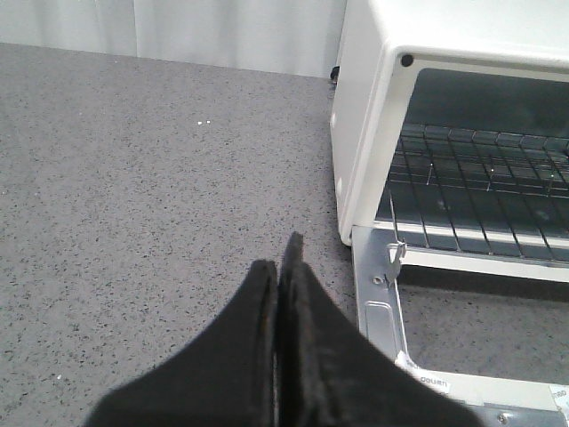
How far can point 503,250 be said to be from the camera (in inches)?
14.37

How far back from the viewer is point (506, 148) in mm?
499

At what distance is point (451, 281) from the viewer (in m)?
0.385

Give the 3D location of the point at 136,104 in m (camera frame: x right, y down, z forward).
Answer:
(-0.198, -0.118, 0.582)

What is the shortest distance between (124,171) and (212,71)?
0.275 metres

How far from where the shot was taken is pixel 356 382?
6.4cm

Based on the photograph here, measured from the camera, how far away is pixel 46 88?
1.944 ft

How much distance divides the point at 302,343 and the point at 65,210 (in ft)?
1.299

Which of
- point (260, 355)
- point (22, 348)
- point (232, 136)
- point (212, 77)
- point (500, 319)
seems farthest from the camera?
point (212, 77)

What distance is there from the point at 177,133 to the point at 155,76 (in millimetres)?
166

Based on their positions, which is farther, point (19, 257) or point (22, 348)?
point (19, 257)

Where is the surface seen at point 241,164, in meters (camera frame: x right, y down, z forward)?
(-0.050, -0.034, 0.498)

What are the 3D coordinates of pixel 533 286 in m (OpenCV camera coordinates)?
(0.220, 0.082, 0.390)

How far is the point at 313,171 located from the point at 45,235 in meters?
0.275

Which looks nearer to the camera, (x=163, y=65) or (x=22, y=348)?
(x=22, y=348)

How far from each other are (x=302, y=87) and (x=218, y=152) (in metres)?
0.220

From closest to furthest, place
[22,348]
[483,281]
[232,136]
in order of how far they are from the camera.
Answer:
1. [22,348]
2. [483,281]
3. [232,136]

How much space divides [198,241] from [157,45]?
416mm

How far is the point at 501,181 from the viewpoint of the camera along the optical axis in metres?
0.462

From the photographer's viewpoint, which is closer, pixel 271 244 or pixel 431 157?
pixel 271 244

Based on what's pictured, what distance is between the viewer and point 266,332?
8.7 centimetres

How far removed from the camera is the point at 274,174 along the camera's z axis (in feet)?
1.599

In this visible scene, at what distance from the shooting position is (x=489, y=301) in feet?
1.221
